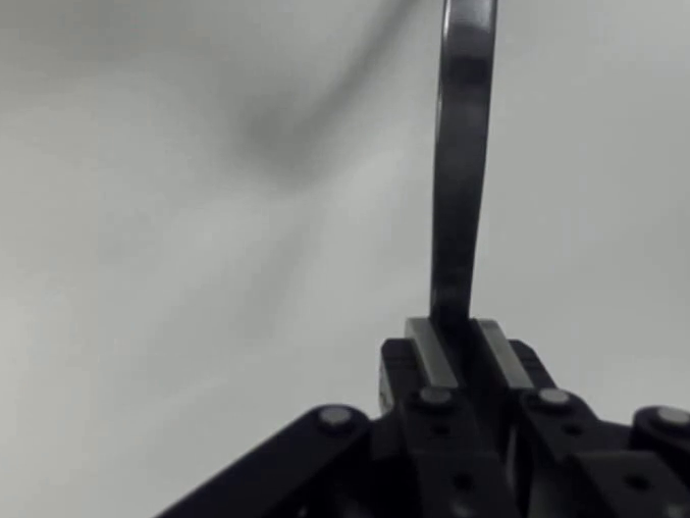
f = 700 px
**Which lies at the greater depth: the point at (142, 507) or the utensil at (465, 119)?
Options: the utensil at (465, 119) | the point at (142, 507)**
the point at (142, 507)

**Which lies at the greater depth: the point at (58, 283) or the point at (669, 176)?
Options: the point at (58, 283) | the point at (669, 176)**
the point at (669, 176)

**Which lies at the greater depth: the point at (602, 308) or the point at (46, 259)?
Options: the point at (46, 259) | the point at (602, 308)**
the point at (602, 308)

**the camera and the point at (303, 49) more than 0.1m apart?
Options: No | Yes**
Yes

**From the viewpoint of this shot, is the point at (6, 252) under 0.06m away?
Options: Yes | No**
No

